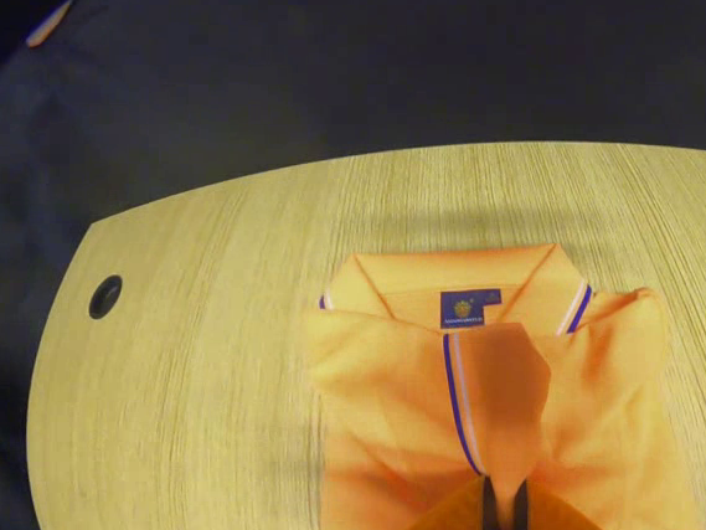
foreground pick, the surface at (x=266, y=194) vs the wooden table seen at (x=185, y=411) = wooden table seen at (x=185, y=411)
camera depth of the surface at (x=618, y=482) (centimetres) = 14
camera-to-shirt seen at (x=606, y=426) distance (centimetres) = 16
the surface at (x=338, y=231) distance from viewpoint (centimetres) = 34
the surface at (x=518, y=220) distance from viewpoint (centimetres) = 29
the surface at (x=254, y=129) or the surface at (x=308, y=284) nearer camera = surface at (x=308, y=284)
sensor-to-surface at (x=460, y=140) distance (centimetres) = 36
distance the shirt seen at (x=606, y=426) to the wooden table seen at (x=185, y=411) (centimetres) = 30
